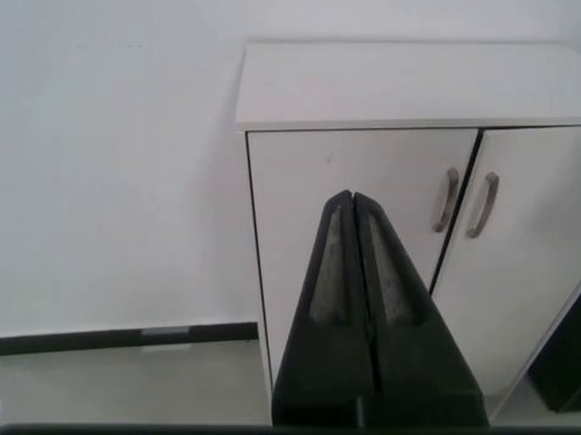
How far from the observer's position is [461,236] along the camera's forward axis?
0.557 m

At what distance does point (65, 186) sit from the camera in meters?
0.848

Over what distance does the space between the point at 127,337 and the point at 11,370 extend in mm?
334

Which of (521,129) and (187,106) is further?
(187,106)

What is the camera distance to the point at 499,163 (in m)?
0.475

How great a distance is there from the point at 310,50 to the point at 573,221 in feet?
1.614

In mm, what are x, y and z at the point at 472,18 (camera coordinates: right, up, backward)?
(325, 356, -669)

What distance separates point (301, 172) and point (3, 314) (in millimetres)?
1076

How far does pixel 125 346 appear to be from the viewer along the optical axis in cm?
122.4

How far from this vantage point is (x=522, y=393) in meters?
1.102

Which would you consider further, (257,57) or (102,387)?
(102,387)

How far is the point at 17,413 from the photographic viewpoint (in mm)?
1081

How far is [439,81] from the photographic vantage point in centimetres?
50.8

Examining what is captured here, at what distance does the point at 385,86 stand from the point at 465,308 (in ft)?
1.405

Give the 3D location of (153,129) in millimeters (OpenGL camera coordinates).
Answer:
(-263, 170, -776)

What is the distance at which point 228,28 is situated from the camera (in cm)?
66.4

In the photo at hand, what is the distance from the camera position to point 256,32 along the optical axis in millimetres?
668

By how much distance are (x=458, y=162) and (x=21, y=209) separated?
88.9 centimetres

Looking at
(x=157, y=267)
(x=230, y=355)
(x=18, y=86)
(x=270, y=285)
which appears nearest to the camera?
(x=270, y=285)

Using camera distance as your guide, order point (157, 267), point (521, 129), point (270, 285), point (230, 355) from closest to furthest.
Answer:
point (521, 129) < point (270, 285) < point (157, 267) < point (230, 355)

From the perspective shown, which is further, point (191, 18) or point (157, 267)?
point (157, 267)

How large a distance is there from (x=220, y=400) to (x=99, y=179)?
0.677 meters

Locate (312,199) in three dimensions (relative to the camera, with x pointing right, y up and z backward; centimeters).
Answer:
(2.8, 2.1, -47.4)
